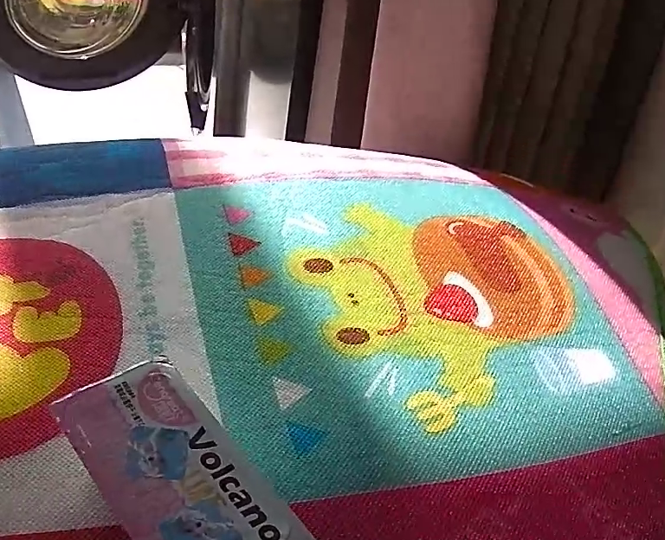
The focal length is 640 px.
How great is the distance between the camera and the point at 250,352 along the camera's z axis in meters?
0.256

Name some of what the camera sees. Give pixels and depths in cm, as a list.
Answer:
- cartoon play mat [146,298]: 27.2 cm

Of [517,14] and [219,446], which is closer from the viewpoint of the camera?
[219,446]

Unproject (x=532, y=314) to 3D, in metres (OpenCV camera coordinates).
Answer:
(0.096, 0.018, 0.302)

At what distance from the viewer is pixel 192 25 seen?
4.451 feet

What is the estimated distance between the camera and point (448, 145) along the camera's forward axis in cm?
53.4

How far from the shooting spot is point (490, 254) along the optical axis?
33.0cm

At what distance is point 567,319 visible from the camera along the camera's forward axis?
303mm

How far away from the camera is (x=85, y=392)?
0.647ft

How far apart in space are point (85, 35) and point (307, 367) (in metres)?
1.370

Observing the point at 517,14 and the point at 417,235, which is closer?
the point at 417,235

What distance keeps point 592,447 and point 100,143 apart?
31.6 centimetres

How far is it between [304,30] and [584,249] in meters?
0.360

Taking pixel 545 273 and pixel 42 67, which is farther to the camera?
pixel 42 67

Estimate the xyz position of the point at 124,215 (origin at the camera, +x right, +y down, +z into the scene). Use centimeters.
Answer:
(-10.4, -3.0, 31.5)

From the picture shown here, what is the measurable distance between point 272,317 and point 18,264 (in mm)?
122

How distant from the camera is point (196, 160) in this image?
0.365 meters

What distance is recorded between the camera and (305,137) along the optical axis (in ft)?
2.160
